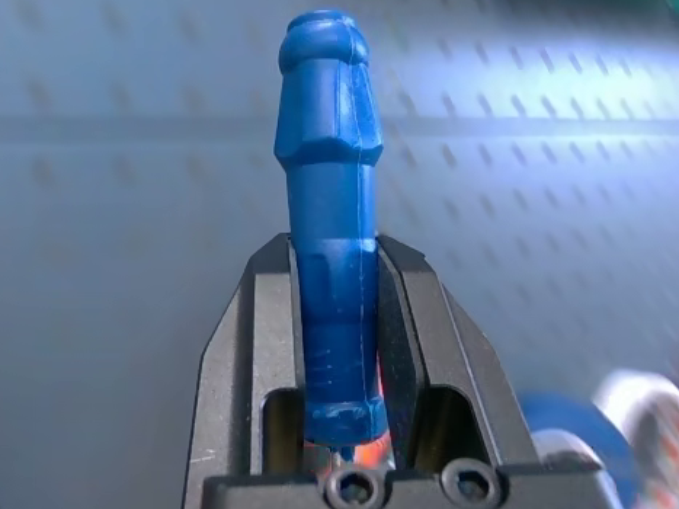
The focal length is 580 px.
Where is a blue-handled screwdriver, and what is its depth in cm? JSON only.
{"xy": [332, 223], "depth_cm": 12.2}
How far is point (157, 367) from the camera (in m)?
0.20
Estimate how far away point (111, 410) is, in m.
0.20
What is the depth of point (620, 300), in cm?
36.6
